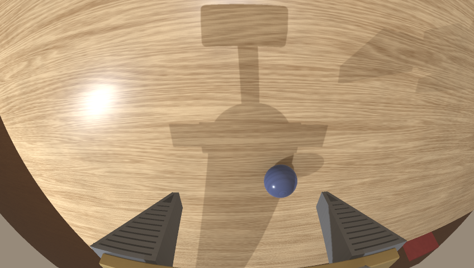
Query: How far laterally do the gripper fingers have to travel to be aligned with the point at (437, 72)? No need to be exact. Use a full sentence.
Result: Centering the tool tip on the point at (437, 72) calls for a sideways translation of 8 in right.
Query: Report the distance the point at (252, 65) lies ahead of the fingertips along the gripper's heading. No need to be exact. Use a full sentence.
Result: The gripper's remaining advance to be level with the point at (252, 65) is 4 in.
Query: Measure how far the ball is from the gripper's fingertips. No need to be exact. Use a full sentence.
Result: The ball is located 3 in from the end effector's fingertips.
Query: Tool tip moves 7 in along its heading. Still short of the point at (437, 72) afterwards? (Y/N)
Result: N
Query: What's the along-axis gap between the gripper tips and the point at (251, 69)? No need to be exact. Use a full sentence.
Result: The fingertips would draw level with the point at (251, 69) after a forward move of 4 in.
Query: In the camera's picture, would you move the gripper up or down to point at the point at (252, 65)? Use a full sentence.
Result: From the wrist cam's viewpoint, getting the tool on the point at (252, 65) means going up.
